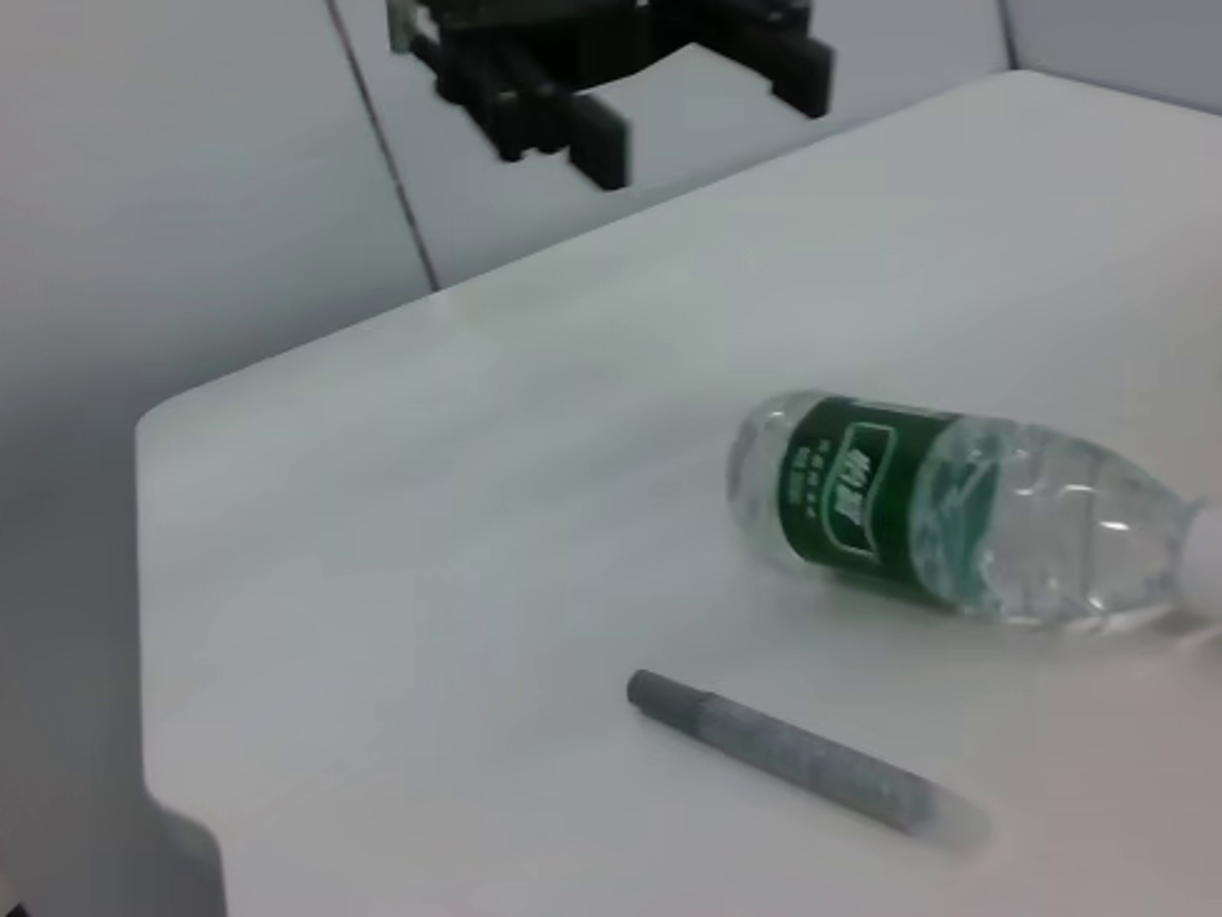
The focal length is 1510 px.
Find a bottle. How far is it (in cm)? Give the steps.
Location: (995, 518)
Endpoints: (989, 617), (1022, 425)
Span in pixels = sqrt((1022 - 989)^2 + (617 - 425)^2) = 195 px
True span ≈ 6.0 cm
Depth = focal length * true span / span in pixels = 1510 * 6.0 / 195 = 46.5 cm
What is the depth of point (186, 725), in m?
0.566
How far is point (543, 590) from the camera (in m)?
0.577
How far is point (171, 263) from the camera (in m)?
0.898
